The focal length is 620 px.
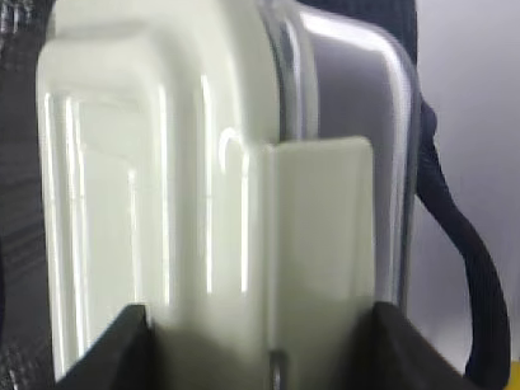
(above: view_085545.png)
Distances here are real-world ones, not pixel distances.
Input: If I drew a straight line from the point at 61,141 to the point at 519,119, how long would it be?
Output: 237 mm
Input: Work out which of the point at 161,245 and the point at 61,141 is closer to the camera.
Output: the point at 161,245
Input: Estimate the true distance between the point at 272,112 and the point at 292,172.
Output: 9 mm
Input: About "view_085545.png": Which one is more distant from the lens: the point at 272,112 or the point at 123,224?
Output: the point at 123,224
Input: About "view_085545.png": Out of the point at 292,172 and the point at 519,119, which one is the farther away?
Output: the point at 519,119
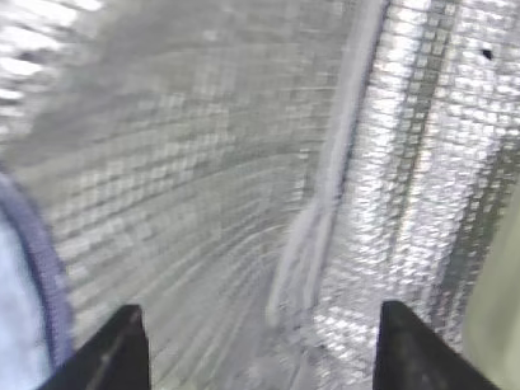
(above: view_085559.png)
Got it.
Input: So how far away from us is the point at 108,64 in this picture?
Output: 196 mm
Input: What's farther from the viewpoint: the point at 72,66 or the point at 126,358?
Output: the point at 72,66
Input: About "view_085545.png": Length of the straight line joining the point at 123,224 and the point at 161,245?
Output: 20 mm
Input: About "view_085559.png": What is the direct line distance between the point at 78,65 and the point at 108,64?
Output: 9 mm
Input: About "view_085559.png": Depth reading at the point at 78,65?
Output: 196 mm
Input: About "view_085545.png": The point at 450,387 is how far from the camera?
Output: 86 mm
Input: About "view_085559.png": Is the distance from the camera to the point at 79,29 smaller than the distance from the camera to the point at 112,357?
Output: no
